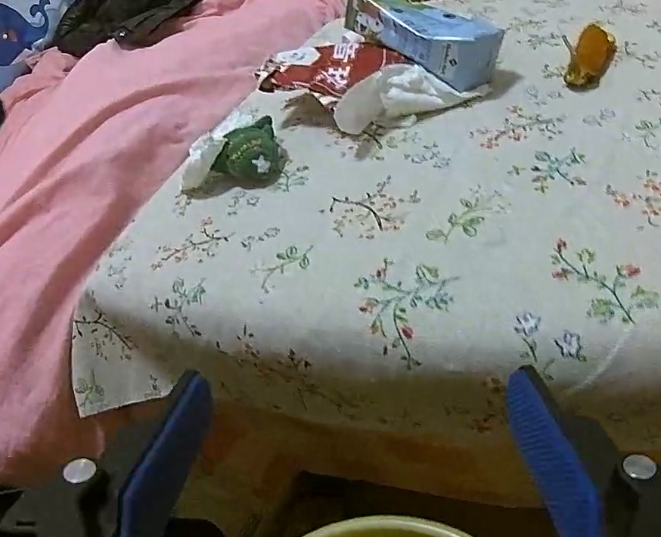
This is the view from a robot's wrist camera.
Operator: Depth estimate for the spot at (x=426, y=526), please. (in inches) Roughly is fine. Number only.
Robot: 11
Operator: Depth estimate for the spot at (x=371, y=358), please. (in inches) Roughly is fine. Number only.
Robot: 8
Operator: Depth estimate for the spot at (x=605, y=304), please. (in inches) Roughly is fine. Number only.
Robot: 6
